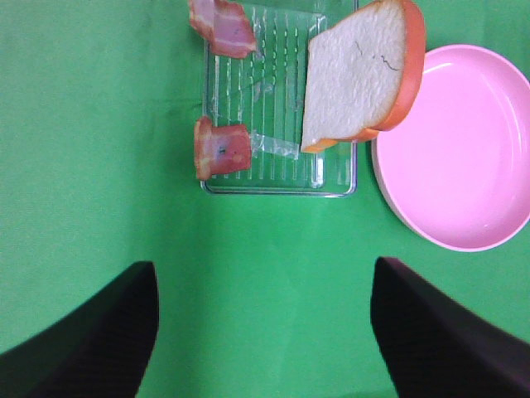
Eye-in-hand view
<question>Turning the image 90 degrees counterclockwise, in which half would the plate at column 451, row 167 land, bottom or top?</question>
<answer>Top</answer>
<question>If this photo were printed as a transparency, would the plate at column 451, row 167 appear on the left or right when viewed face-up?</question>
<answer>Right</answer>
